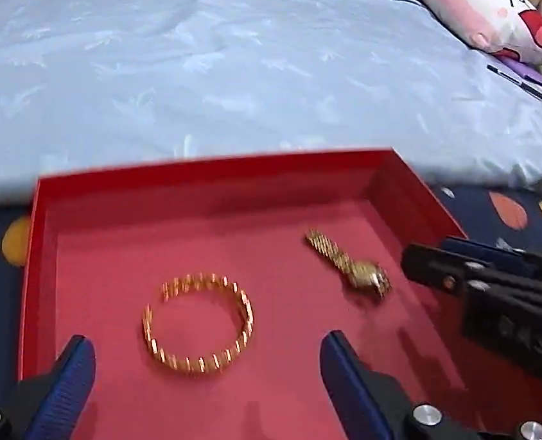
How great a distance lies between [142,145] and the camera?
10.06 inches

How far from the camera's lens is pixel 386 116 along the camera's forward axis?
35.8 centimetres

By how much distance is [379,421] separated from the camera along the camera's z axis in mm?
78

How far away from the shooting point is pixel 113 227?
0.239 meters

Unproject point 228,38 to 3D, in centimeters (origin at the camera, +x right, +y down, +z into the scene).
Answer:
(-4.4, -21.5, 43.0)

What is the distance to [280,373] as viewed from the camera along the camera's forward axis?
193 mm

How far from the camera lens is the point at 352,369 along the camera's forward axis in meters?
0.097

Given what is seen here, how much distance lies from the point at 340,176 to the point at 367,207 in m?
0.042

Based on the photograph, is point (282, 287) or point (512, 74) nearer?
point (282, 287)

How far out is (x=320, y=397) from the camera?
0.187m

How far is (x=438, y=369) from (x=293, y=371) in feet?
0.299

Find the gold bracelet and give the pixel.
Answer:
(200, 326)

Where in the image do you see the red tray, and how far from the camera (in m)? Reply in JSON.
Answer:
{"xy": [205, 190], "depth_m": 0.248}

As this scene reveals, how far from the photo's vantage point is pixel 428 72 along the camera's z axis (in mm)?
504

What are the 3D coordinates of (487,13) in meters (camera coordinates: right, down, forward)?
(0.520, -0.470, 0.725)

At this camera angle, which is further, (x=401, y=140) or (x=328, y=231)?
(x=401, y=140)

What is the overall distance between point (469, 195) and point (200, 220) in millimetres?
246

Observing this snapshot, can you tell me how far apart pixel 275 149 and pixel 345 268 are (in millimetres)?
96

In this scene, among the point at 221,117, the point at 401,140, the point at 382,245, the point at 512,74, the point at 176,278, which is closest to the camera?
the point at 176,278
